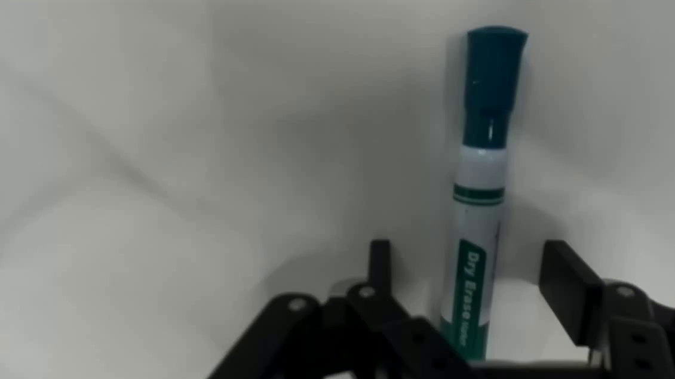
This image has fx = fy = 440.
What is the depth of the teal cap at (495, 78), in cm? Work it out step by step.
True size ≈ 3.6 cm
Opposite edges: (492, 148), (498, 26)
Apparent size = √((498 − 492)² + (148 − 26)²) = 122 px
Distance from the camera = focal length × true size ÷ apparent size = 440 × 3.6 ÷ 122 = 13.0 cm
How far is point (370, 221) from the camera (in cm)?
16.4
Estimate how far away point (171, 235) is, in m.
0.163
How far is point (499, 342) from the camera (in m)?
0.186
